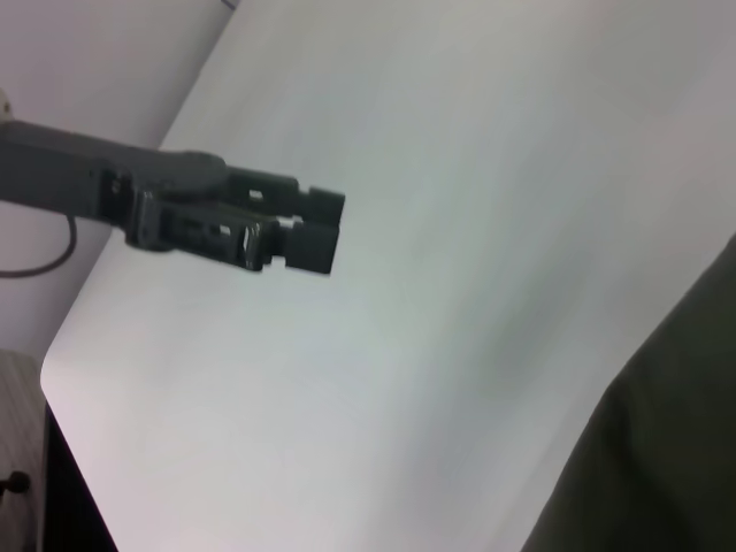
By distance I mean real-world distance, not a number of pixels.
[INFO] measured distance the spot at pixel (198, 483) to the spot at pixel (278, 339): 11 cm.
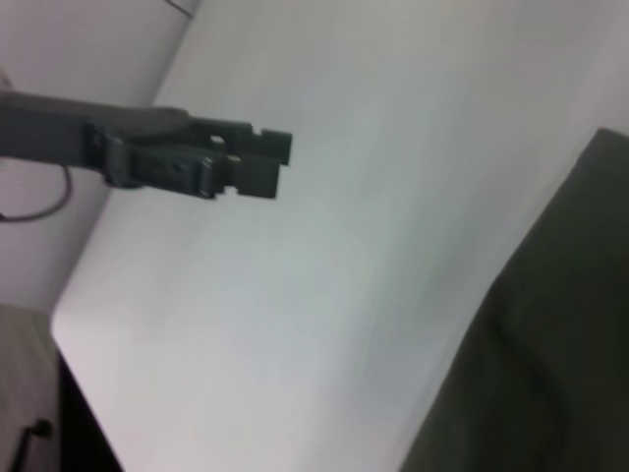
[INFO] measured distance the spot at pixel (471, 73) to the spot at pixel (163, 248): 34 cm.
